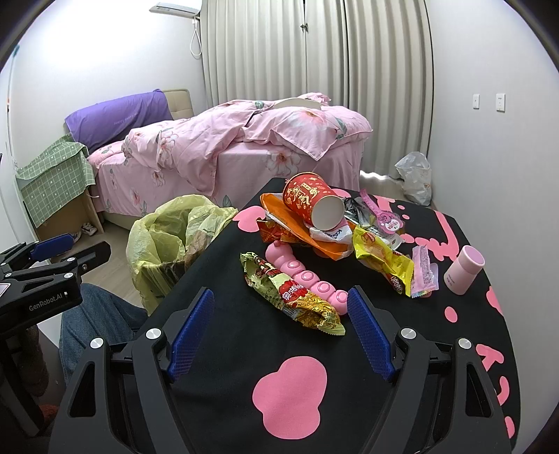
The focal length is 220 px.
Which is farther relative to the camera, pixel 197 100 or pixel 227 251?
pixel 197 100

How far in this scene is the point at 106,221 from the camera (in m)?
1.463

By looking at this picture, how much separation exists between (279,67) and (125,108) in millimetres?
1666

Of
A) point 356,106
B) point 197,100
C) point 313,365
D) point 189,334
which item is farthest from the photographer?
point 197,100

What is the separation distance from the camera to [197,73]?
6.985 feet

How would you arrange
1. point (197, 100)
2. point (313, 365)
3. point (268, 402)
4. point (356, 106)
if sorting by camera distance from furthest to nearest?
point (197, 100) → point (356, 106) → point (313, 365) → point (268, 402)

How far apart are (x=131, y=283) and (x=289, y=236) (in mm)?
1071

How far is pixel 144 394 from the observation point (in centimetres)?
4.1

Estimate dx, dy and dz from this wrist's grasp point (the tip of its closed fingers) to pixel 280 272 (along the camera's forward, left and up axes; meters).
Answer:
(0.110, 0.001, -0.006)

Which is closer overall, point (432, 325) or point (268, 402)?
point (268, 402)

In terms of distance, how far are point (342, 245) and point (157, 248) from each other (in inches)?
14.84

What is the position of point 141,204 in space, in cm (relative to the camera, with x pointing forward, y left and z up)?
(101.5, 77.0, 16.8)

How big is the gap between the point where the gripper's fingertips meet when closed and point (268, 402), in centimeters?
11.8

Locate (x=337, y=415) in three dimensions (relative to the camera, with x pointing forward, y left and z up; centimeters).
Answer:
(13.9, -5.2, -16.4)

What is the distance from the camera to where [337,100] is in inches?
72.82

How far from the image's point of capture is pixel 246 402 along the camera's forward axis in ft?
0.496

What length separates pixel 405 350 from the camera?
63 mm

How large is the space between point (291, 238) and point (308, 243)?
0.023m

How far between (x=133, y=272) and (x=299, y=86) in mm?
2388

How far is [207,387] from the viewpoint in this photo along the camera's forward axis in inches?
6.26

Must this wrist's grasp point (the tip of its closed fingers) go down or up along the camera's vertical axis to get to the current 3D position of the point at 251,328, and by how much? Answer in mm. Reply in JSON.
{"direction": "down", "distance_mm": 66}

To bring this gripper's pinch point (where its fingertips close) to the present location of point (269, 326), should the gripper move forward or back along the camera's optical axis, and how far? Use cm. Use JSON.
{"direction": "forward", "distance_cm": 9.4}

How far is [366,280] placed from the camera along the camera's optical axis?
0.283 meters

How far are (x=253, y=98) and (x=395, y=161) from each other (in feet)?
5.814

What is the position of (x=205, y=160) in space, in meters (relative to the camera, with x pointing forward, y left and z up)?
(0.641, 0.241, 0.241)

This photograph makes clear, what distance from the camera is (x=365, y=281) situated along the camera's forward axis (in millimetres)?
282

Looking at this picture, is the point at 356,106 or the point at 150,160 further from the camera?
the point at 356,106
